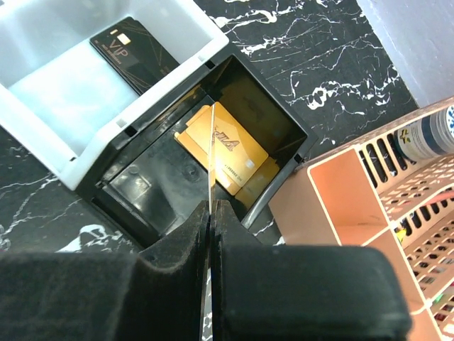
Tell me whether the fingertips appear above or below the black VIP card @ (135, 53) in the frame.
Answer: below
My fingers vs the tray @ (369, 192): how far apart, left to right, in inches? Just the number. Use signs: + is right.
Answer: +5.7
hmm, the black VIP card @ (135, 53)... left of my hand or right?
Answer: left
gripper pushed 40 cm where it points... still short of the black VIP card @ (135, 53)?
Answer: nope
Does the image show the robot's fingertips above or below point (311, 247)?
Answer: above
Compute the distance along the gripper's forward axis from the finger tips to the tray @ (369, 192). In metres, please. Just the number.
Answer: 0.069
